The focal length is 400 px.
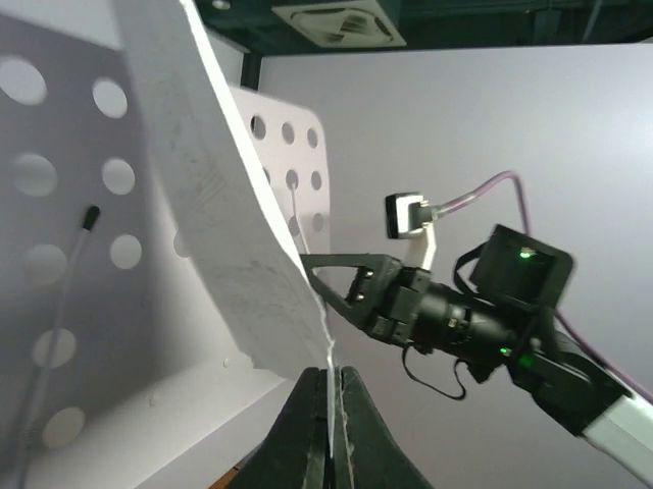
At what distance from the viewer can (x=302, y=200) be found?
0.390 meters

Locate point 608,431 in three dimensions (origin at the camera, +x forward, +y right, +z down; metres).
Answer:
(0.309, 0.223, 0.145)

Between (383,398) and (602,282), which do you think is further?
(383,398)

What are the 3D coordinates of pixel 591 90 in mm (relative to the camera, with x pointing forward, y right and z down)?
(590, 401, -233)

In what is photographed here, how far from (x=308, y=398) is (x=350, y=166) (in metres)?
0.724

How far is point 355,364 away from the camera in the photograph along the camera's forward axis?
80.2 cm

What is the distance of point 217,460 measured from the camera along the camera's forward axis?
0.278m

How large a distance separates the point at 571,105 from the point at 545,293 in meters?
0.439

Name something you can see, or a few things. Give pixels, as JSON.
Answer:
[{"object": "sheet", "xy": [224, 204]}]

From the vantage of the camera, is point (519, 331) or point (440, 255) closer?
point (519, 331)

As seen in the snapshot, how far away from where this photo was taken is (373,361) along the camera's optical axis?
78.3 cm

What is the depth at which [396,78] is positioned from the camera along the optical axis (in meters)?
0.721

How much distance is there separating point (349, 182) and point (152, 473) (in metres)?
0.617

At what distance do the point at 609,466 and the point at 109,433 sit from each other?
28.67 inches

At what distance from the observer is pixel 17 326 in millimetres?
176

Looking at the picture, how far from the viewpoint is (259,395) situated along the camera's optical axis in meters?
0.326

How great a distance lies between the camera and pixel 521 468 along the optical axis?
67.3 centimetres

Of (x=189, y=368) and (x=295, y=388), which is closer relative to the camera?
(x=295, y=388)
